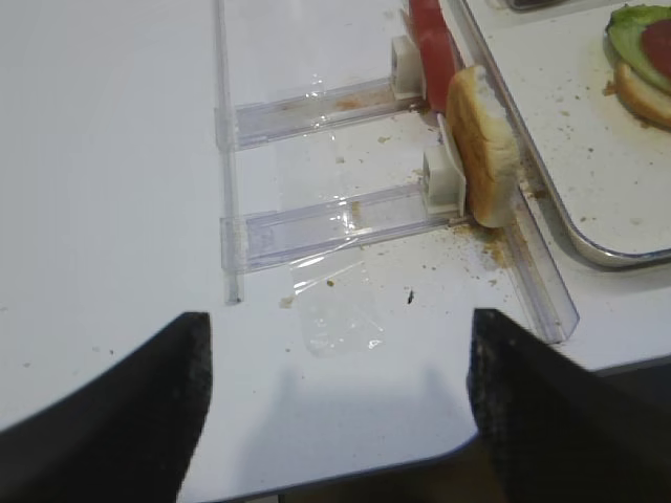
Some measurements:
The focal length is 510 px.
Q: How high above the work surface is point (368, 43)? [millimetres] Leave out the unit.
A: 0
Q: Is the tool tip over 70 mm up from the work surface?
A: yes
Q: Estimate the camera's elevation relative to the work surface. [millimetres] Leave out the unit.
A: 273
